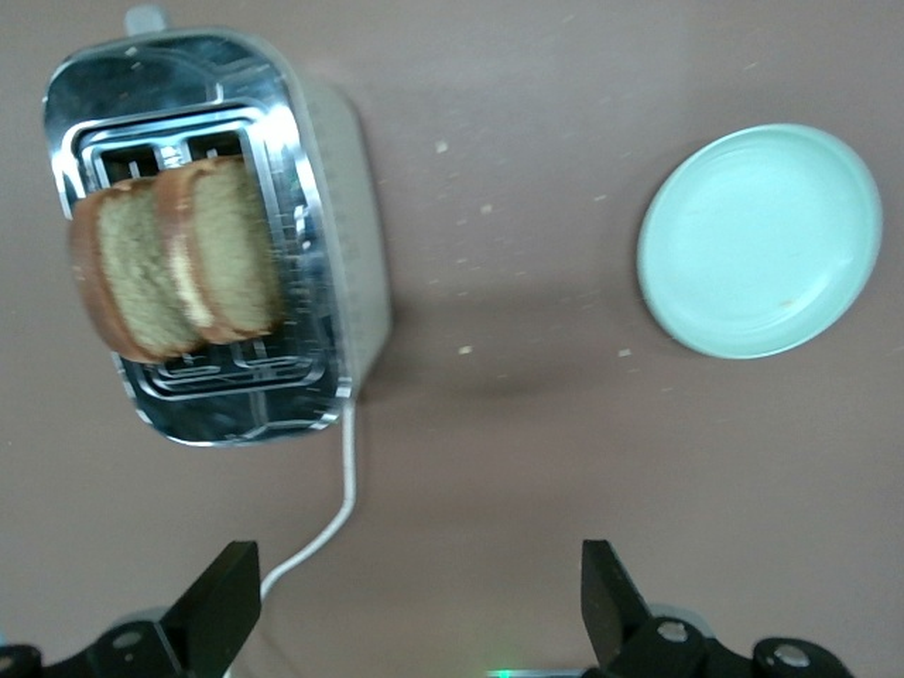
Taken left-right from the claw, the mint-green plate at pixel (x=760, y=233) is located 27.7 cm to the right.
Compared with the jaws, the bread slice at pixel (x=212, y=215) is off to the left.
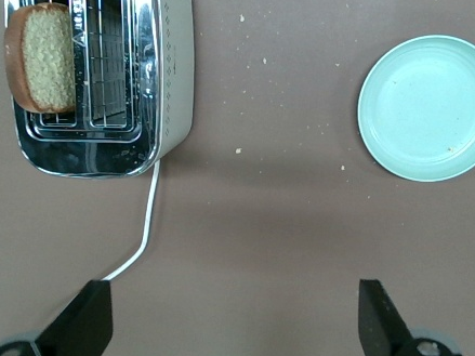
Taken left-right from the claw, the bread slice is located 19.6 cm to the left.
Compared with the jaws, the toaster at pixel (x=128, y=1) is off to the left.
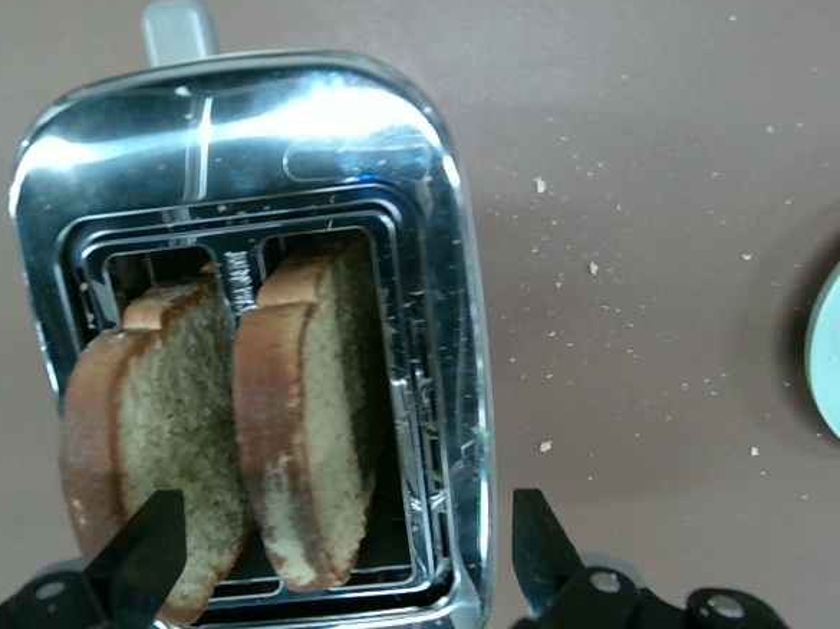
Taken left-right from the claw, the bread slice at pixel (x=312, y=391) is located 1.0 cm to the left.
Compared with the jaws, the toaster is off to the left.
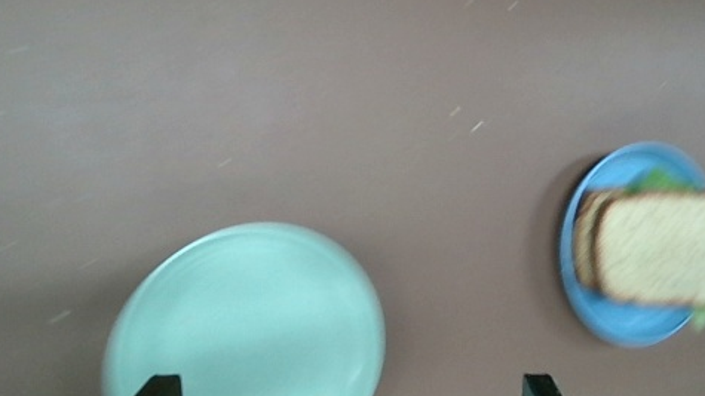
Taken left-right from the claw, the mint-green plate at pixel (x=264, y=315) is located 8.9 cm to the left.
